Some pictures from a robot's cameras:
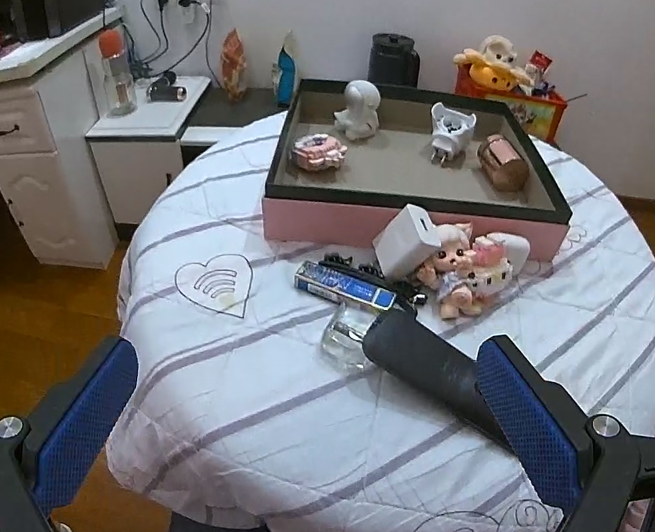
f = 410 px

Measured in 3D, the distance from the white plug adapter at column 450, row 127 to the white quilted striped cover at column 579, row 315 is 27.7 cm.
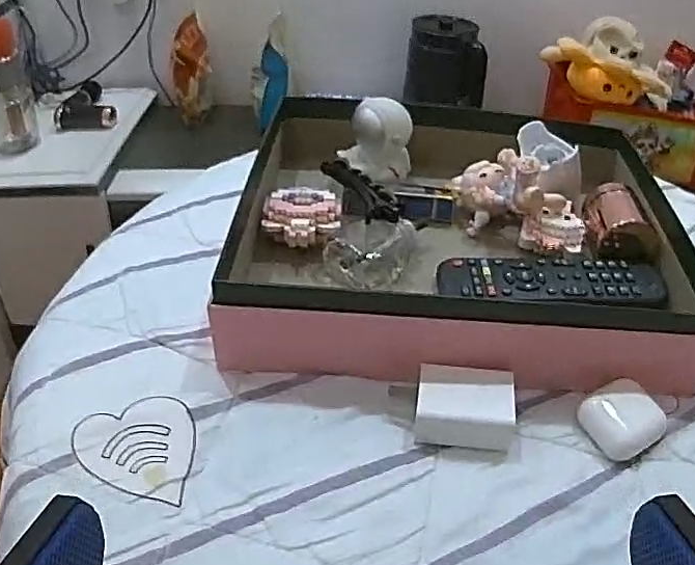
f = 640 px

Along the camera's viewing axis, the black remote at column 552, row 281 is 38.7 cm out.
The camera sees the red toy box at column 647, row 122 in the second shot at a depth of 109.8 cm.
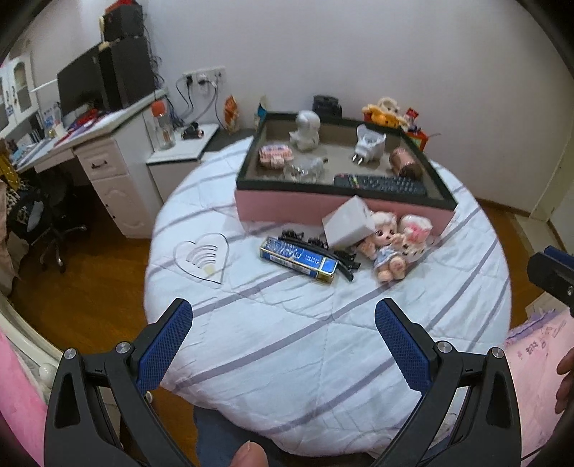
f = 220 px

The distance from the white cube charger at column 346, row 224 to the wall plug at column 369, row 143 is 21.5 cm.
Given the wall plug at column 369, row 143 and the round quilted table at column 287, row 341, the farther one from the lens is the wall plug.
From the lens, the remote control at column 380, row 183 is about 29.6 cm away.
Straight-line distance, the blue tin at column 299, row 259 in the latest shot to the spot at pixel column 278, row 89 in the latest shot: 113.0 cm.
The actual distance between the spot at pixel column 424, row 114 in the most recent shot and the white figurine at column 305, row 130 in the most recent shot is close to 120.5 cm.
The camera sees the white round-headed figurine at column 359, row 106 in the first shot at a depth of 45.8 cm.
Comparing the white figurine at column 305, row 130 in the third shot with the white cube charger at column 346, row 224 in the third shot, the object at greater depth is the white figurine.
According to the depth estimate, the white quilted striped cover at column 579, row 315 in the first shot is 32.1 cm from the camera.
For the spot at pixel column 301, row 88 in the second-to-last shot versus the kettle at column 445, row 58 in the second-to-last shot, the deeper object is the spot at pixel column 301, row 88 in the second-to-last shot.
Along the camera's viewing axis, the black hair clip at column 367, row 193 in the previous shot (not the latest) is 41.9 cm out.
